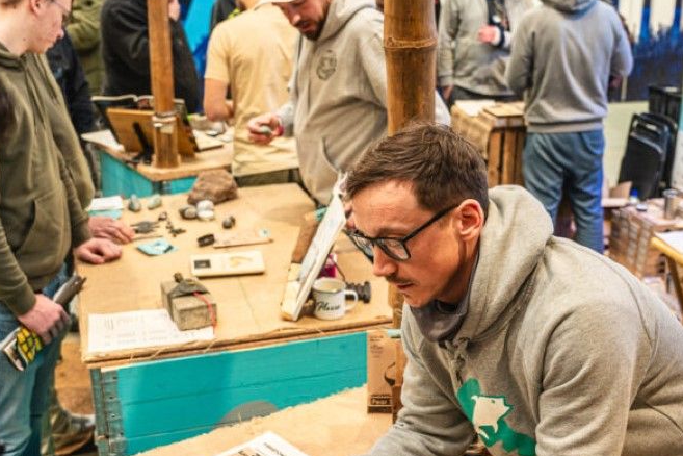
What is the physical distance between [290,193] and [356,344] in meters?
1.52

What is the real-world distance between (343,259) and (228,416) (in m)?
0.87

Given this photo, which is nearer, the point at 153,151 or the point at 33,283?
the point at 33,283

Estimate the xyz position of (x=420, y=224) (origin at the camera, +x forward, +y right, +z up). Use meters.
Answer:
(1.76, 0.15, 0.01)

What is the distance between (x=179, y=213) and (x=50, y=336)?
122 cm

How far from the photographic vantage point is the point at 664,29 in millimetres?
8101

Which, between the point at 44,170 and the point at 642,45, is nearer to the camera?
the point at 44,170

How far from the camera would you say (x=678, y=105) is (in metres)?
7.01

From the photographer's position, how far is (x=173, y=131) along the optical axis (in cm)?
466

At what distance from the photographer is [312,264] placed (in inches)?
116

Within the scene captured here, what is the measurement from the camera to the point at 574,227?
584 cm

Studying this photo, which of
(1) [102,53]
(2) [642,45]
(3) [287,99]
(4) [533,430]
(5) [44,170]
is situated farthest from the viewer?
(2) [642,45]

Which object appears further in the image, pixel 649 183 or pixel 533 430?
pixel 649 183

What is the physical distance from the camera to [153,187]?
4758 millimetres

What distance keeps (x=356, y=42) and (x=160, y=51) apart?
1.46m

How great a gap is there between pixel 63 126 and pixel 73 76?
205cm

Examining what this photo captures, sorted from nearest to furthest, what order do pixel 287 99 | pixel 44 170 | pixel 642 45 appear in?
pixel 44 170 < pixel 287 99 < pixel 642 45

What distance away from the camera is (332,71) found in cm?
359

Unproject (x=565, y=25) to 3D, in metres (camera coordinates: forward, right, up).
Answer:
(5.38, 1.31, 1.18)

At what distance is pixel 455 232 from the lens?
5.86ft

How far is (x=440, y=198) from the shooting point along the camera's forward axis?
5.77 ft

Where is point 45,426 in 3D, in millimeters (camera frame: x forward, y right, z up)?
(3433, -1118, -747)

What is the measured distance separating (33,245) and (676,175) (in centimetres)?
534
